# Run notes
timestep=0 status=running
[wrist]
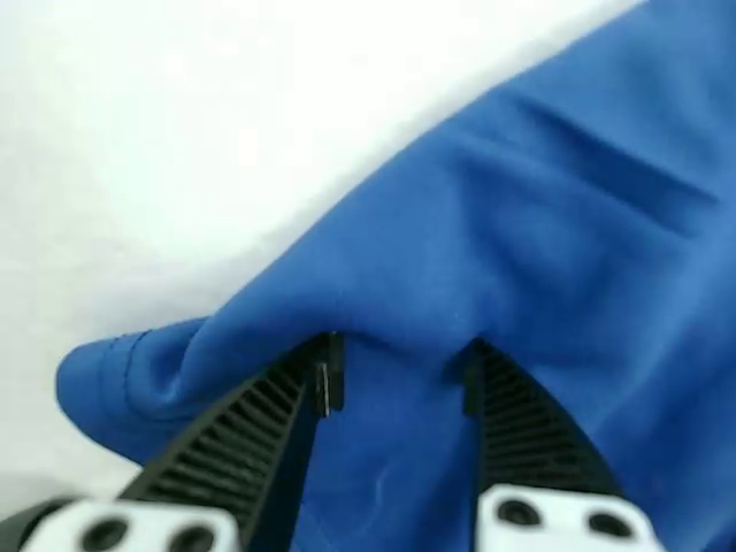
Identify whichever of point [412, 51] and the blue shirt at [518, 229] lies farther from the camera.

the blue shirt at [518, 229]

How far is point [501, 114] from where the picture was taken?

That's 11.0 cm.

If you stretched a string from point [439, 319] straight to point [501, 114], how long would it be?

Best guess: 4.8 cm.

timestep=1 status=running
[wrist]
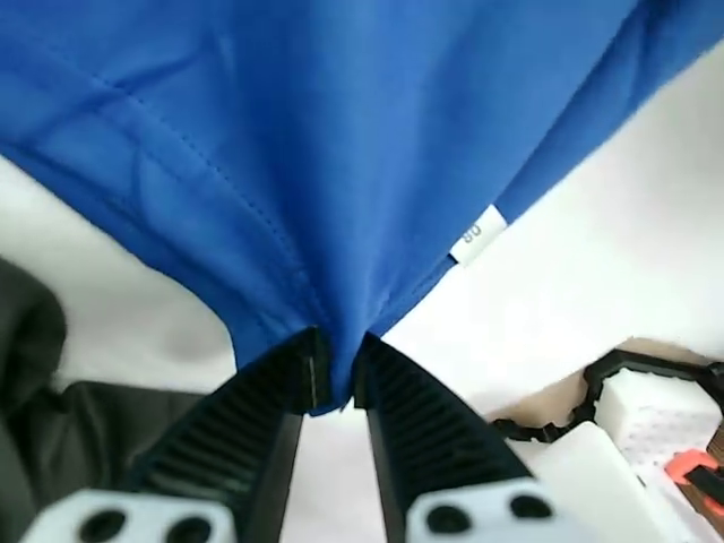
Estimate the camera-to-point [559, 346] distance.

Estimated at 19.3 cm.

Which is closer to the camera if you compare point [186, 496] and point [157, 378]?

The nearer one is point [186, 496].

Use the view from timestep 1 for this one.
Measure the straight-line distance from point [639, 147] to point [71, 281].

They're about 16.0 cm apart.

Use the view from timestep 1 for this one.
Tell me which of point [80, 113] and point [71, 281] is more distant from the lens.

point [71, 281]

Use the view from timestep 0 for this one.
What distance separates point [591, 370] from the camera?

Roughly 13.0 cm from the viewpoint.

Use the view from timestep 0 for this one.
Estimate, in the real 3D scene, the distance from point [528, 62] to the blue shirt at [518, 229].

I get 3.6 cm.

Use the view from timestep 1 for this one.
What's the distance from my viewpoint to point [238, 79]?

Close to 11.1 cm.

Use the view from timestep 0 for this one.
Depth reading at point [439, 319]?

Depth: 12.5 cm.

